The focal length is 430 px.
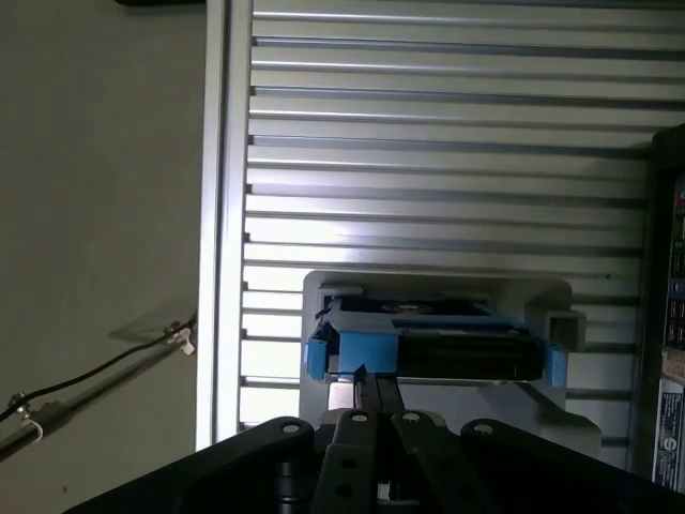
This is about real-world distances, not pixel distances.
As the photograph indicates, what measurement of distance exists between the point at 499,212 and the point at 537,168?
4.7 cm

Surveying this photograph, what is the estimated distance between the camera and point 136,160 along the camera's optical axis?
1.173m

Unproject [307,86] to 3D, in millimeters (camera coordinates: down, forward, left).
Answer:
(-144, 344, 28)

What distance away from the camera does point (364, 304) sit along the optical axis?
11.32 inches

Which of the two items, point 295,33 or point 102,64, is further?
point 102,64

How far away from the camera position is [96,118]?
3.859 feet

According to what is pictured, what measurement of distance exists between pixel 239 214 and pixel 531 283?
244 mm

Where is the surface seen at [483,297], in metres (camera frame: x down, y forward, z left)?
(0.027, 0.340, -0.113)

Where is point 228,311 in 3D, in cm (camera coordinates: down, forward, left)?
(4.0, 35.0, 9.4)

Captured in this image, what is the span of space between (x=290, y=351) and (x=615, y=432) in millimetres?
277

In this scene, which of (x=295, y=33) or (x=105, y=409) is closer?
(x=295, y=33)

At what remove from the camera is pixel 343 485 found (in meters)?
0.084

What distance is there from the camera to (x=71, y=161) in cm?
117.9

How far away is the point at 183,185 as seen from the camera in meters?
1.167

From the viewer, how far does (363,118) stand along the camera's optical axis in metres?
0.343

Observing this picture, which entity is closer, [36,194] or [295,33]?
[295,33]

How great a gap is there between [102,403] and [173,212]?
1.904 ft

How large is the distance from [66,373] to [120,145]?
664 millimetres

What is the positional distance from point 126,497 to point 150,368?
4.047 feet

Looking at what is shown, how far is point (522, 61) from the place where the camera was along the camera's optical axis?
0.338 metres

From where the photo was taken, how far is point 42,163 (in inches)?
46.52
